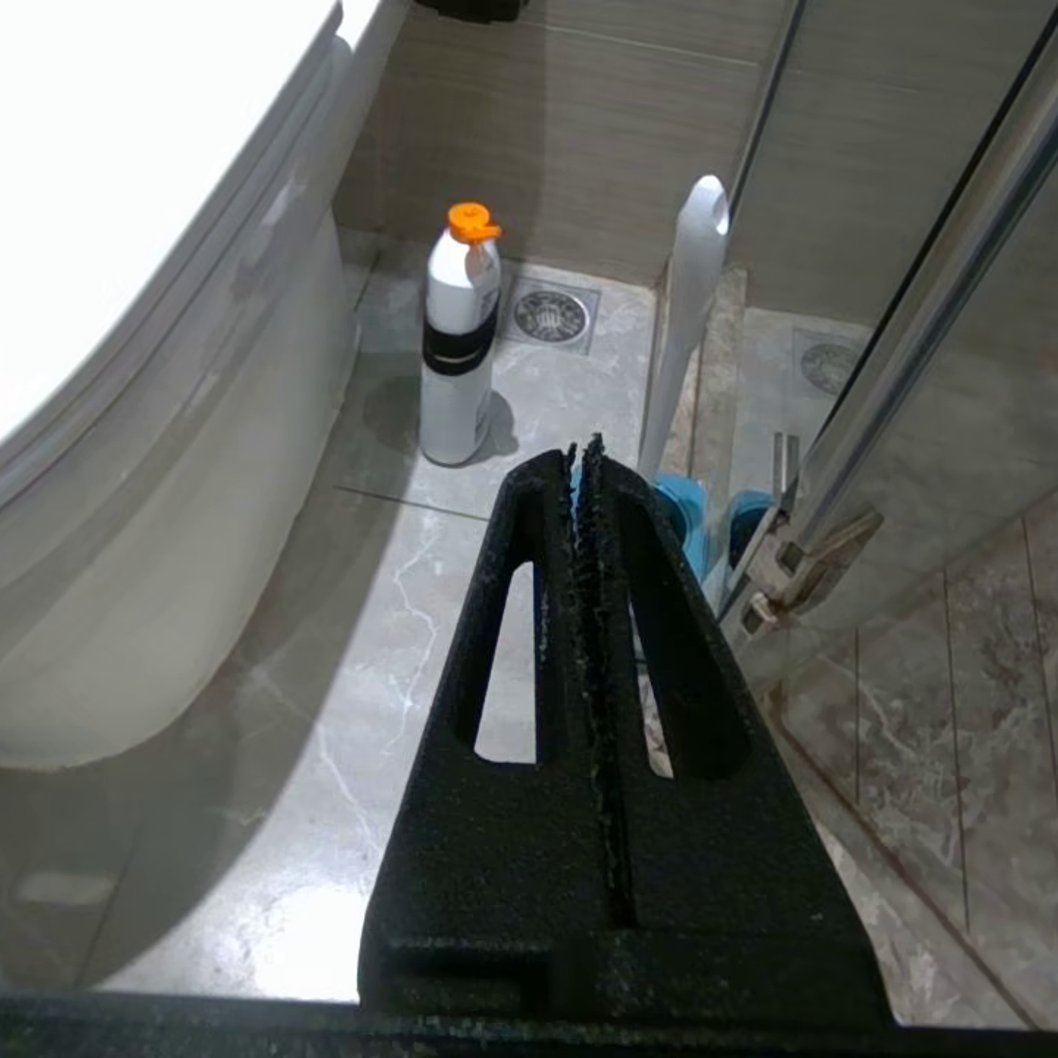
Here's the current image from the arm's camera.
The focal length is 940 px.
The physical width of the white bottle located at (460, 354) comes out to 57 mm.
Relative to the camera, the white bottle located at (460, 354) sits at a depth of 688 mm.
